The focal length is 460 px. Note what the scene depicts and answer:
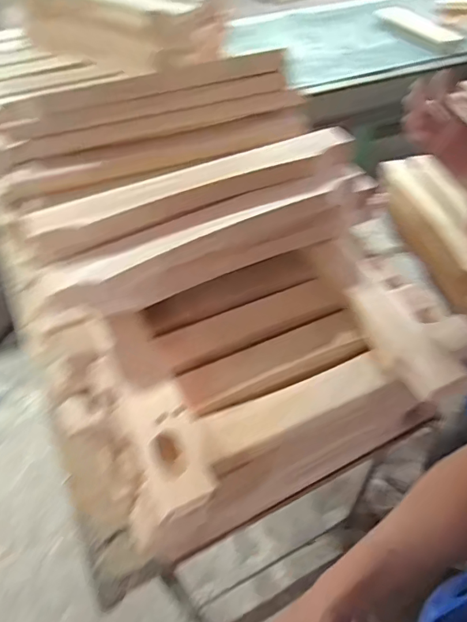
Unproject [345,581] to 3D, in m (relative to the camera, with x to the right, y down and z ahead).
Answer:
(0.103, 0.249, 0.410)

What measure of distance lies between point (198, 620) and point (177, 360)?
977mm

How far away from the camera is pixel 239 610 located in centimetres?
120.4

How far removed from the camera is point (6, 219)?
2.723 ft

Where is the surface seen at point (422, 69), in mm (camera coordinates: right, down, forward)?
(832, -1060, 2013)

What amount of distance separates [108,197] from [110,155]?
163 mm

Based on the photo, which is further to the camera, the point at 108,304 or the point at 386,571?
the point at 108,304

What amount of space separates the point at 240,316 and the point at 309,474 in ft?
0.846

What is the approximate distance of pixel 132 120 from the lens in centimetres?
80.3

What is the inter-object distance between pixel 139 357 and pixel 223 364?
4.57 inches

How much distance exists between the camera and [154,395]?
0.572 meters

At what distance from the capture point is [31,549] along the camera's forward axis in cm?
143.9

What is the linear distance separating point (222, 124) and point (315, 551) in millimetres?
1192

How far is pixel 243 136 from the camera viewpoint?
2.704 feet

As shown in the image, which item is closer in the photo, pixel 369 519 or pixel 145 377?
pixel 145 377

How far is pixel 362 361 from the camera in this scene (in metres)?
0.618

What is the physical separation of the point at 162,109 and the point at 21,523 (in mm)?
1330

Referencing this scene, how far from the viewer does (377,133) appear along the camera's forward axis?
2.598 m

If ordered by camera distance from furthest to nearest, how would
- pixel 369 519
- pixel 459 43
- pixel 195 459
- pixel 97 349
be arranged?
pixel 459 43, pixel 369 519, pixel 97 349, pixel 195 459

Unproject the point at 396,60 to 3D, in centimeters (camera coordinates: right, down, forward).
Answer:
(69.5, -106.6, 195.4)

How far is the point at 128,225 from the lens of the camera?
658 millimetres

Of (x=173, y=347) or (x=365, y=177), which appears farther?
(x=365, y=177)

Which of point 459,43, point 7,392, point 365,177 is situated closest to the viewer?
point 365,177
